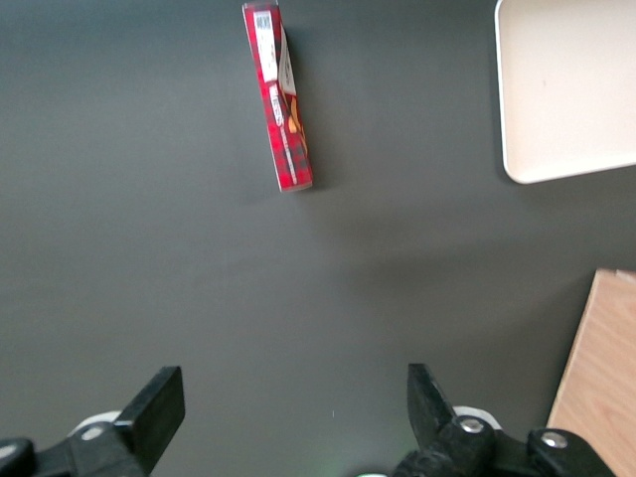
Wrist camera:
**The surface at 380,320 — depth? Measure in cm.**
63.7 cm

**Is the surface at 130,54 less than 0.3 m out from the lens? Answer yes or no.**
no

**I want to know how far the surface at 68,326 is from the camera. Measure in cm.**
64.0 cm

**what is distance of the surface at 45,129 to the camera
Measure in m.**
0.561 m

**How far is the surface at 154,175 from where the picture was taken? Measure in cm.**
57.8 cm

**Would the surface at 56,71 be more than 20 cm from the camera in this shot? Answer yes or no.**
yes

